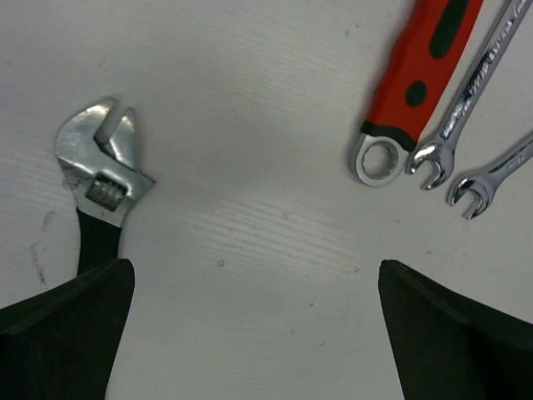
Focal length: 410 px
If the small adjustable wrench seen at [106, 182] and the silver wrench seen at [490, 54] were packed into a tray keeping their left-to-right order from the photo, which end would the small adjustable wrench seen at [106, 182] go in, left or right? left
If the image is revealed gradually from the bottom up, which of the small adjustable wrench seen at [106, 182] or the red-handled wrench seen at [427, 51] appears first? the small adjustable wrench
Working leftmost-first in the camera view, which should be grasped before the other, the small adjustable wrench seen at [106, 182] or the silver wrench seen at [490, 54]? the small adjustable wrench
